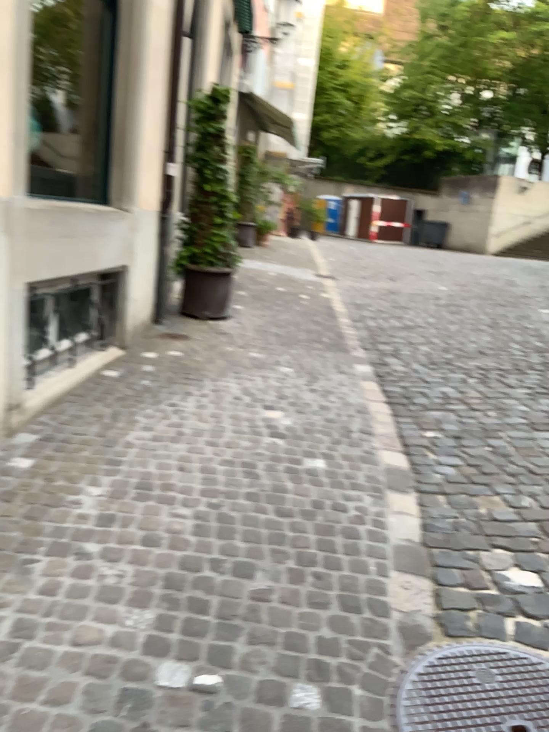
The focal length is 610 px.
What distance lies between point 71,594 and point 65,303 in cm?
230

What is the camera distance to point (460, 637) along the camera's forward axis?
2111 millimetres

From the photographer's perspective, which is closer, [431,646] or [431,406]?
[431,646]

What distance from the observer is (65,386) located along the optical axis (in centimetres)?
382

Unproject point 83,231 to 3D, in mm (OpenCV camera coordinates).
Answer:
(-1144, -785, 3645)

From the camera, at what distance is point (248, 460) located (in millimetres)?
3184

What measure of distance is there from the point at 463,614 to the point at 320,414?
1.86 m

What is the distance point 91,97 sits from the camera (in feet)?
14.6

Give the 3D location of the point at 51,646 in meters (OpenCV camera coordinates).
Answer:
(-0.68, 0.85, 1.85)

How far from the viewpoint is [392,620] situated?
2.15 meters

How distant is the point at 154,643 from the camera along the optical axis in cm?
191

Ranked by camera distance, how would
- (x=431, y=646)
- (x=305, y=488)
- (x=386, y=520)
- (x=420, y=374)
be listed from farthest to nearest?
1. (x=420, y=374)
2. (x=305, y=488)
3. (x=386, y=520)
4. (x=431, y=646)

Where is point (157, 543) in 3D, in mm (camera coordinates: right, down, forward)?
(-462, 700, 2396)

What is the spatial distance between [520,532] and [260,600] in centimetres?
129

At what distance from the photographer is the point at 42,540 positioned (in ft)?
7.62

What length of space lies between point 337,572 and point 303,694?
0.63 metres

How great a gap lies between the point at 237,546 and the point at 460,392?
2.68 metres

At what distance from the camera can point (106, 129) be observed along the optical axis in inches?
175

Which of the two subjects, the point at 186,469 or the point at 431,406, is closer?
the point at 186,469

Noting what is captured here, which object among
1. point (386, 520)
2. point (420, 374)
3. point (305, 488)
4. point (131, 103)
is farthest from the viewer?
point (420, 374)

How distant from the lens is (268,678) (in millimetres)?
1833

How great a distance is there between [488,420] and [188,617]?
8.72ft

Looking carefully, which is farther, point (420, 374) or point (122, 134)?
point (420, 374)
